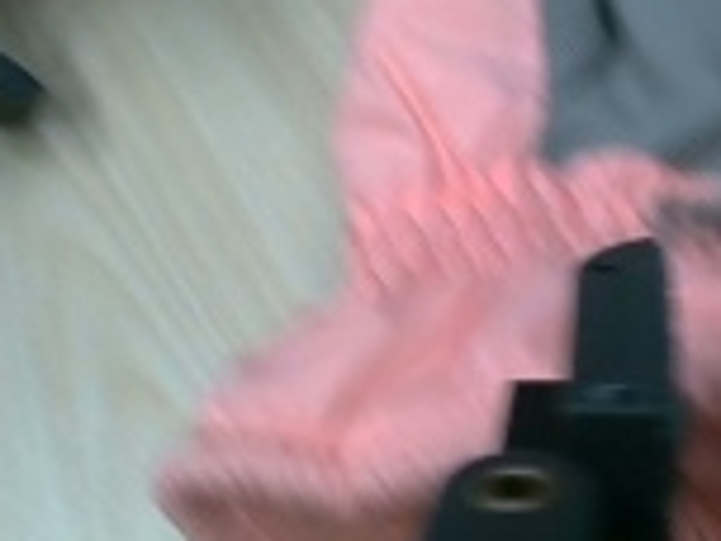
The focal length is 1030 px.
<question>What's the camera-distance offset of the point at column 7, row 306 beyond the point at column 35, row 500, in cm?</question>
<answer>3.2</answer>
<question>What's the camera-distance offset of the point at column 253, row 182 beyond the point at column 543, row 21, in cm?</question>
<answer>3.5</answer>
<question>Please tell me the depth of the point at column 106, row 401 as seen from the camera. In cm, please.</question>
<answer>21.1</answer>
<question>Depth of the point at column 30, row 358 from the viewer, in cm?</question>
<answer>22.4</answer>
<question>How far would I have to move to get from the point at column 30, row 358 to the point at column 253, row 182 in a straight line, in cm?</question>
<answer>5.6</answer>
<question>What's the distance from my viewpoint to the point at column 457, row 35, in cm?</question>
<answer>19.9</answer>
